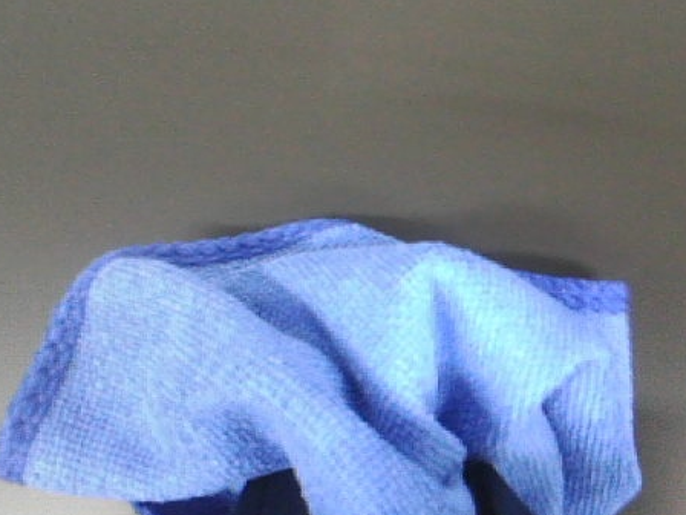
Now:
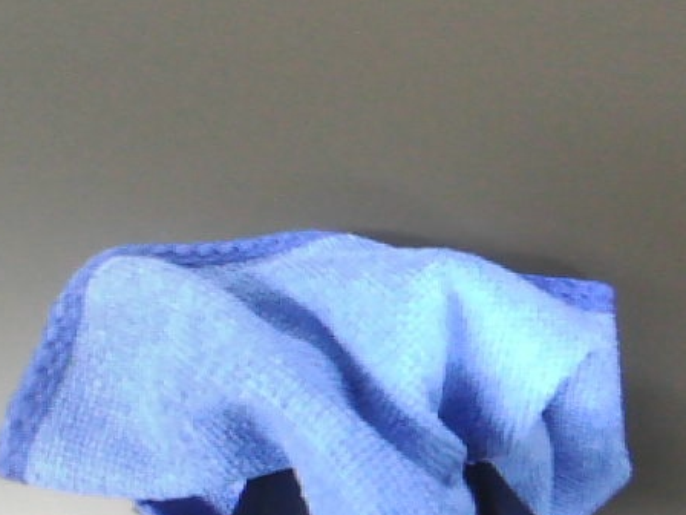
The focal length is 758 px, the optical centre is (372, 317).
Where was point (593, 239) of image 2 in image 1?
[127, 108]
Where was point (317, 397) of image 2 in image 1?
moved
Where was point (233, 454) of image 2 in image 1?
moved
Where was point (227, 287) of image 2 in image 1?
moved
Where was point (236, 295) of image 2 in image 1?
moved
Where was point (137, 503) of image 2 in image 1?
moved
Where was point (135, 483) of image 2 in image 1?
moved
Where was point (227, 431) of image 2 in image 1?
moved
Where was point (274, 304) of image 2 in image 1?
moved
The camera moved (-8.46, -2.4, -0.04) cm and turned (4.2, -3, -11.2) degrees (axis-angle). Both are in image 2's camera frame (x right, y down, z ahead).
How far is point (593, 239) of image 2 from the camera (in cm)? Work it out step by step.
Same point in image 1: (127, 108)
Lens distortion: small
With the camera's turn undone = (127, 108) rotated by (-4.2, 3, 11.2) degrees = (212, 131)
Disparity in x = 212 - 593 = -381 px
Pixels from centre = 212 - 372 = -160 px
Depth = (focal length · move right - pixels from centre · move ahead) / disparity = (758 · (-8.46) - (-160) · (-0.04)) / (-381) = (-6412.68 - 6.4) / (-381) = -6419.08 / (-381) = 16.8 cm
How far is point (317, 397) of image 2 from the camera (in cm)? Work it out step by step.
Same point in image 1: it moved, so can't triangulate
Estimated depth ≈ 10.2 cm
